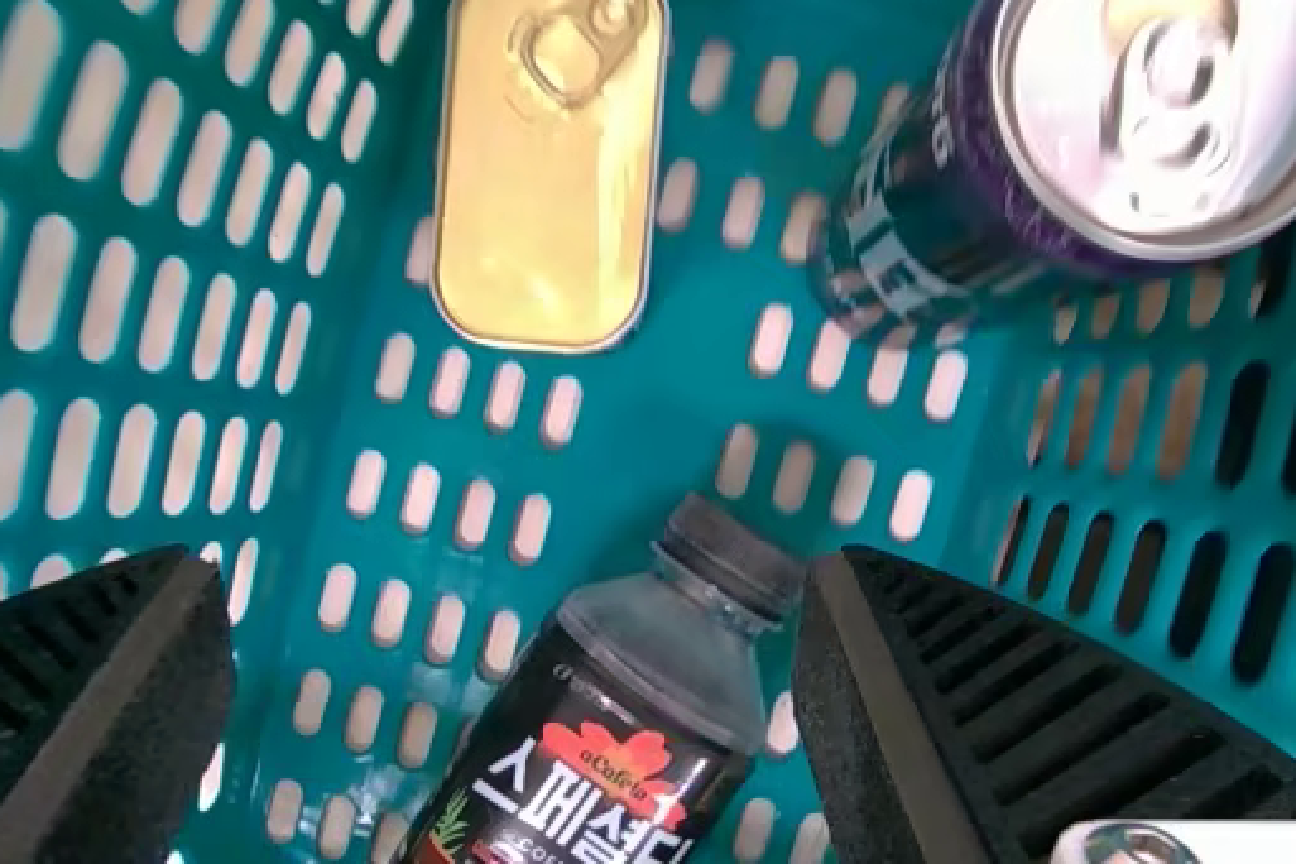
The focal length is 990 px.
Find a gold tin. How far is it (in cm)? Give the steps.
Location: (552, 145)
Edge pixels: (438, 139), (657, 157)
Size in pixels = √((657 − 438)² + (157 − 139)²) = 220 px
Real size ≈ 5.6 cm
Depth = focal length × real size / size in pixels = 990 × 5.6 / 220 = 25.2 cm
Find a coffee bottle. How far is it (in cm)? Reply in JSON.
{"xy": [562, 817], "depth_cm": 23.9}
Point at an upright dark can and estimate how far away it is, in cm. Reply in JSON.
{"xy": [1178, 69], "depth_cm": 14.3}
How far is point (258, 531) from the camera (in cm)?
28.3
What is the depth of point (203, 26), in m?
0.205
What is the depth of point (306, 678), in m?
0.317
